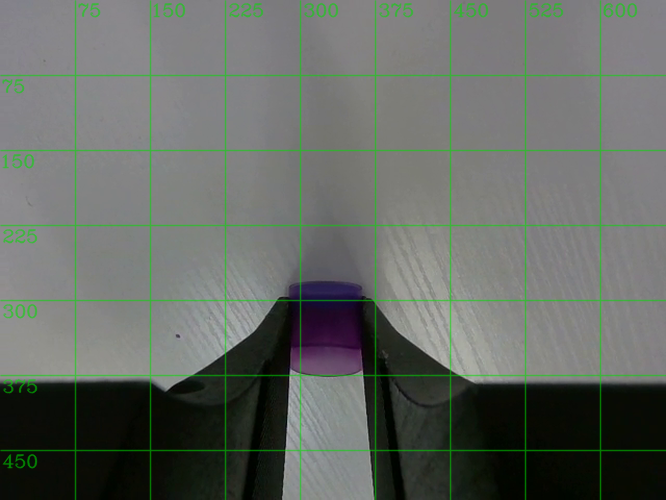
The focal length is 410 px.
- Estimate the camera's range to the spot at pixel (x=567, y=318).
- 155 mm, roughly.
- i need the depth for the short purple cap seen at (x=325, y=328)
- It's 139 mm away.
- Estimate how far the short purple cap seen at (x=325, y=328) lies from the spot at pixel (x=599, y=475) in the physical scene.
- Close to 111 mm.
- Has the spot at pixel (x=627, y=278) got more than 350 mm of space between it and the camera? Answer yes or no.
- No.
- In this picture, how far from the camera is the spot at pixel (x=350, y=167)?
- 144 mm, roughly.
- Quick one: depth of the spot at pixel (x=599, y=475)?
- It's roughly 30 mm from the lens.
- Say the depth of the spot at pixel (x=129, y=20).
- Looks like 135 mm.
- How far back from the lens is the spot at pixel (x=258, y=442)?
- 70 mm, roughly.
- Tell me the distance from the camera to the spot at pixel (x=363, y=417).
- Close to 165 mm.
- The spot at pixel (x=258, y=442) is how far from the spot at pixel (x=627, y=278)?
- I get 151 mm.
